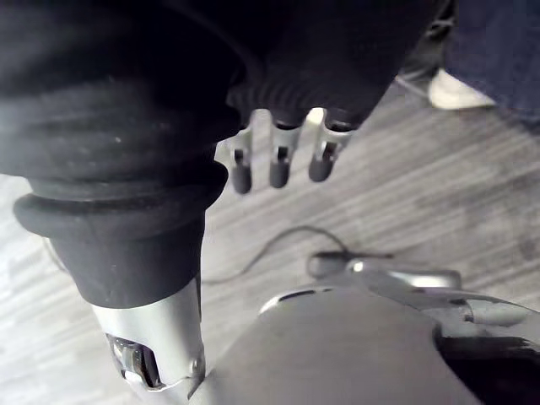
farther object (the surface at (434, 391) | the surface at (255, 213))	The surface at (255, 213).
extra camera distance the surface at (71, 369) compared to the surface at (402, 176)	19.2 centimetres.
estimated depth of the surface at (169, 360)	7.4 centimetres.
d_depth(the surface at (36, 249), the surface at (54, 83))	80.9 centimetres.
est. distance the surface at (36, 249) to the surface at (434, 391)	112.1 centimetres.
